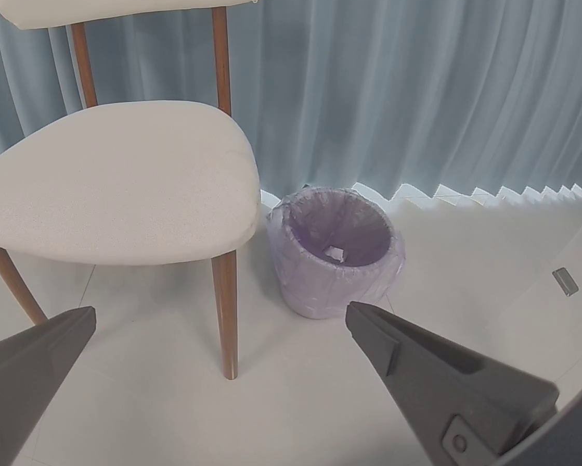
The camera is separated from the spot at pixel x=381, y=129 by 83.6 cm.
Seen from the camera, the spot at pixel x=392, y=46 lies at a depth of 64.1 cm.
The spot at pixel x=86, y=99 lies at roughly 40.7 cm from the camera.
The spot at pixel x=260, y=323 lies at roughly 63.9 cm from the camera.
Of the spot at pixel x=205, y=3 and the spot at pixel x=288, y=70, the camera is closer to the spot at pixel x=205, y=3.
From the lens, the spot at pixel x=133, y=375 is about 49.1 cm away.
The vector from the spot at pixel x=133, y=375 to the spot at pixel x=288, y=70 has a length of 79.8 cm.
